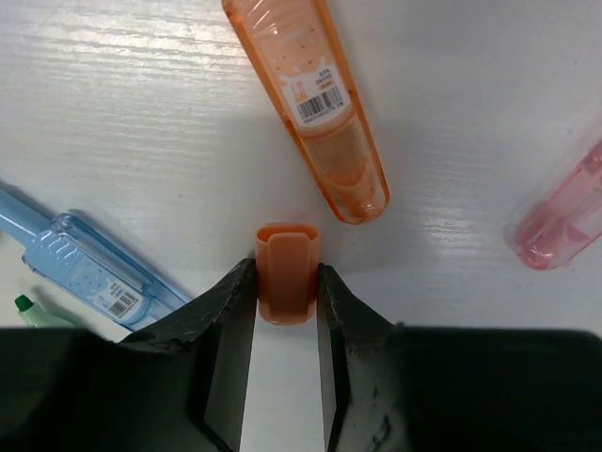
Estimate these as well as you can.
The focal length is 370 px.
From the lens, the point at (254, 236) is about fourteen centimetres away.
In this photo, of the point at (92, 158) and the point at (502, 339), the one closer to the camera is the point at (502, 339).
Seen from the camera, the point at (247, 342) lies at a depth of twelve centimetres.
The distance between the camera and the point at (542, 192) comes out to fourteen centimetres.
From the point at (526, 147) to the point at (542, 192) it is two centimetres.
From the lens, the point at (391, 107) is about twelve centimetres away.
The range from the camera to the point at (526, 147) is thirteen centimetres.
